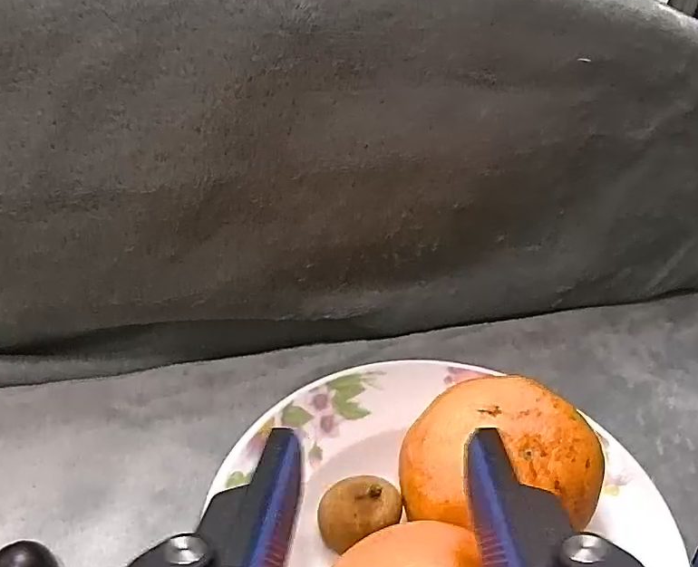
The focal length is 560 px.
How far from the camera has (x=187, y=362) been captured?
9.94 inches

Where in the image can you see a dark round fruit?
[20, 564]

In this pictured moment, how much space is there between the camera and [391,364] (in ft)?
0.741

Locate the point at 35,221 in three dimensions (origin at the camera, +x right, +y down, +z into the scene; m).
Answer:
(-0.111, -0.023, 0.175)

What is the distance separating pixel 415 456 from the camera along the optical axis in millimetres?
178

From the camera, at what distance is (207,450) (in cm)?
21.2

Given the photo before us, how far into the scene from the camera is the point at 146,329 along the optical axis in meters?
0.236

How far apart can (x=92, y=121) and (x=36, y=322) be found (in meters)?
0.096

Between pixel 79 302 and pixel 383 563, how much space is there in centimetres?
15.6

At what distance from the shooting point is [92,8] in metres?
0.142

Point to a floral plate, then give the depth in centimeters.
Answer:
[645, 519], 18.8 centimeters

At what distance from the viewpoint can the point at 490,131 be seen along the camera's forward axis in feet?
0.737

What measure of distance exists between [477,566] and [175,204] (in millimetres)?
151

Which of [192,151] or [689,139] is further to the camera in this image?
[689,139]

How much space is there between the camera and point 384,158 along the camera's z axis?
21.3 centimetres

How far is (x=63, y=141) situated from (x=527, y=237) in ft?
0.728

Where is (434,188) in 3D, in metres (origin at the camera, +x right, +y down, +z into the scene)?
(0.036, -0.040, 0.233)

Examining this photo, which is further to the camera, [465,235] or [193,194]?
[465,235]

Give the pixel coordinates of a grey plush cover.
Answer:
(52, 478)

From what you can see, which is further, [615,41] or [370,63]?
[615,41]
